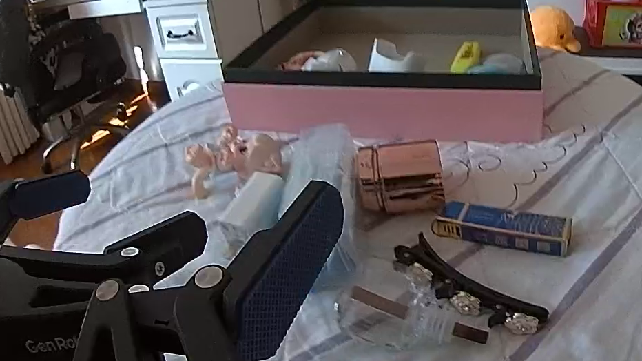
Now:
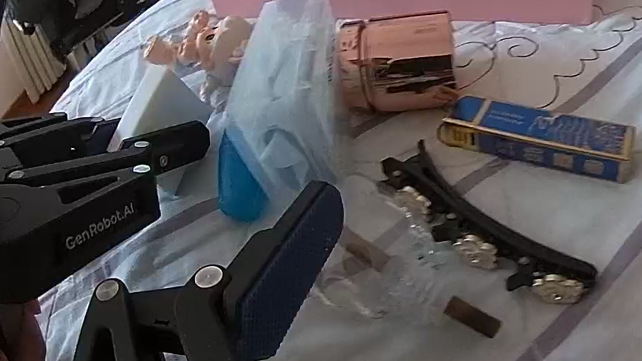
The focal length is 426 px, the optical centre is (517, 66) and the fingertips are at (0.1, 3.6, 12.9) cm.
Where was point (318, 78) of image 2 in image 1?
[344, 190]
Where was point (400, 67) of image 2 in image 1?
[403, 181]
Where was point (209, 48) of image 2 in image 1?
[244, 158]
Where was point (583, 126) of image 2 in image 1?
[535, 219]
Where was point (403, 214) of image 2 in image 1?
[414, 282]
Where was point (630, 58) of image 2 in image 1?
[571, 167]
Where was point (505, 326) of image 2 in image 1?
[490, 348]
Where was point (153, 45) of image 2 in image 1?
[195, 151]
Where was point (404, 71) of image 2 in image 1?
[406, 185]
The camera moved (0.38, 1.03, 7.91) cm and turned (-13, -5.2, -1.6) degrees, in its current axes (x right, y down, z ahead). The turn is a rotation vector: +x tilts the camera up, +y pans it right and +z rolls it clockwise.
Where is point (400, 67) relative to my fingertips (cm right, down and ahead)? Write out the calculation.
Match in image 1: (403, 181)
Lens distortion: too large to triangulate
Estimated depth ≈ 17.9 cm
Right of the camera = (x - centre x) × depth / focal length = (400 - 517) × 17.9 / 426 = -4.9 cm
Down from the camera = (y - centre y) × depth / focal length = (67 - 66) × 17.9 / 426 = 0.0 cm
From the fingertips = (right, down, depth) - fingertips = (-4.9, 0.0, 17.9) - (0.1, 3.6, 12.9) = (-5.0, -3.6, 5.0) cm
Would the fingertips close on that exact spot? no
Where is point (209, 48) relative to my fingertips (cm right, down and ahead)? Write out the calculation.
Match in image 1: (244, 158)
Lens distortion: too large to triangulate
Estimated depth ≈ 19.3 cm
Right of the camera ≈ -17.2 cm
Down from the camera ≈ -1.0 cm
From the fingertips = (right, down, depth) - fingertips = (-17.2, -1.0, 19.3) - (0.1, 3.6, 12.9) = (-17.3, -4.6, 6.4) cm
Would the fingertips close on that exact spot? no
